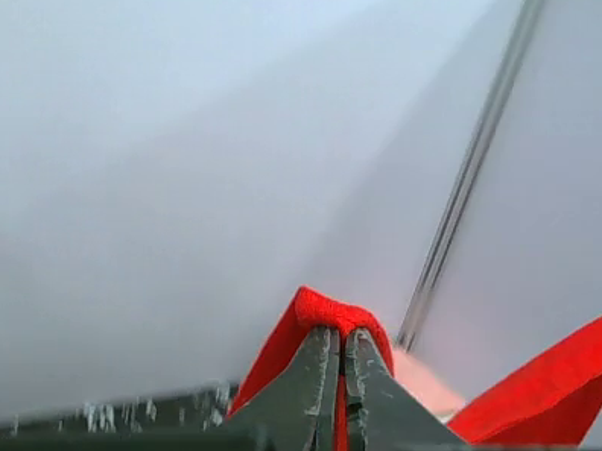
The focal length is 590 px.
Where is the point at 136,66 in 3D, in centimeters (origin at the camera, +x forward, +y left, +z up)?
(74.4, 19.7, 19.1)

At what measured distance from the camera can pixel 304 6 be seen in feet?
2.698

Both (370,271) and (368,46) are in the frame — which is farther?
(370,271)

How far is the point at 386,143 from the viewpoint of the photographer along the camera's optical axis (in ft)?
3.319

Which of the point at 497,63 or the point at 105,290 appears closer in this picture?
the point at 105,290

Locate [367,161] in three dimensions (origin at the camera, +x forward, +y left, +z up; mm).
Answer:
(1009, -113, 108)

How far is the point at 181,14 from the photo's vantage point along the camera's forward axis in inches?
29.30

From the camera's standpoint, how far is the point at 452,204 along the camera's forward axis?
1.161 metres

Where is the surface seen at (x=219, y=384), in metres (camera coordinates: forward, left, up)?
(1.068, 0.145, -0.288)

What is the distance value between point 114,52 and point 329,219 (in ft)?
1.457

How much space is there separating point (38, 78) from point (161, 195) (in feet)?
0.708

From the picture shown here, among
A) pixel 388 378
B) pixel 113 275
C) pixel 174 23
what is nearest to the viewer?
pixel 388 378

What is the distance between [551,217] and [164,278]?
65.1 cm

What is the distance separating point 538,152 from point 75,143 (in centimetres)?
74.3

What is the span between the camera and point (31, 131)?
719mm

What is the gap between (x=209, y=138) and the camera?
839 millimetres

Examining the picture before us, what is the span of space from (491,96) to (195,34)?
576 mm

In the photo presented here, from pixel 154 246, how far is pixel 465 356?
648 millimetres

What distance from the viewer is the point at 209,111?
821 mm

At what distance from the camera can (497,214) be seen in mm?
1093

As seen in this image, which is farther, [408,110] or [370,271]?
[370,271]

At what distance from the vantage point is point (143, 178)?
81.8cm

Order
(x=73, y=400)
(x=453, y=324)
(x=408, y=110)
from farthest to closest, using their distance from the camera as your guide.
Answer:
(x=453, y=324) → (x=408, y=110) → (x=73, y=400)
